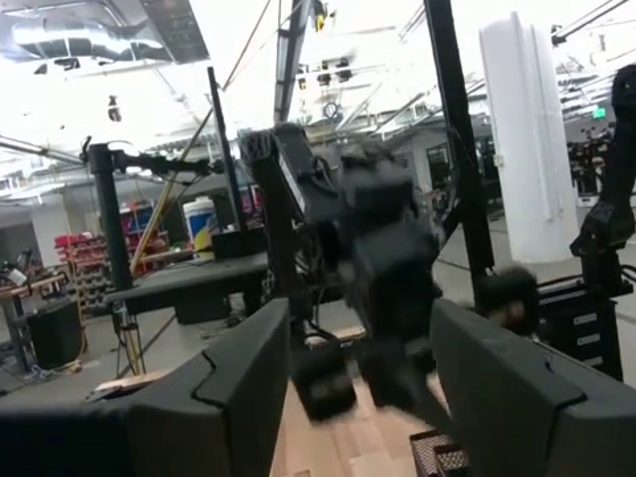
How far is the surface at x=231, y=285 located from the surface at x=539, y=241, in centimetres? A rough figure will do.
297 centimetres.

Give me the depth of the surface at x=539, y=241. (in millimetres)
3327 millimetres.

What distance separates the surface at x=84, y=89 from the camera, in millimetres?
4022 millimetres.

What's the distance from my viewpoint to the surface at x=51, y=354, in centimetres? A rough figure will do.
329 centimetres.

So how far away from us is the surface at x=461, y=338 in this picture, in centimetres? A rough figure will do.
9 centimetres.

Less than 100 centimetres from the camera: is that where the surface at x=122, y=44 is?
No.

